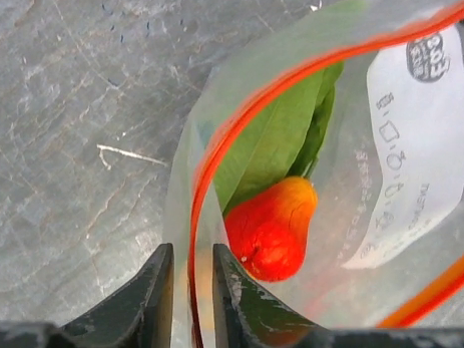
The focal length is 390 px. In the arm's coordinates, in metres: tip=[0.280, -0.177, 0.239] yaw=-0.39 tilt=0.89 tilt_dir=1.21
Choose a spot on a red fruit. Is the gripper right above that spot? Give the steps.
Red fruit: pixel (268, 227)
Spot straight below the gripper: (202, 221)
Offset right in the picture ≈ 0.045 m
Offset up in the picture ≈ 0.002 m
Picture right, in the arm's axes = (cos(yaw), sin(yaw)) = (cos(-0.39), sin(-0.39)) = (0.925, -0.380)
Picture up, in the arm's axes = (-sin(yaw), cos(yaw)) = (0.380, 0.925)
Move = offset right × picture right + offset up × picture up = 0.045 × (0.925, -0.380) + 0.002 × (0.380, 0.925) = (0.042, -0.015) m
New position = tip + move = (0.280, -0.177) + (0.042, -0.015) = (0.322, -0.192) m
Distance to move = √(0.042² + (-0.015)²) = 0.045 m
Lined up (within 0.02 m)? 0.045 ≥ 0.02, so no
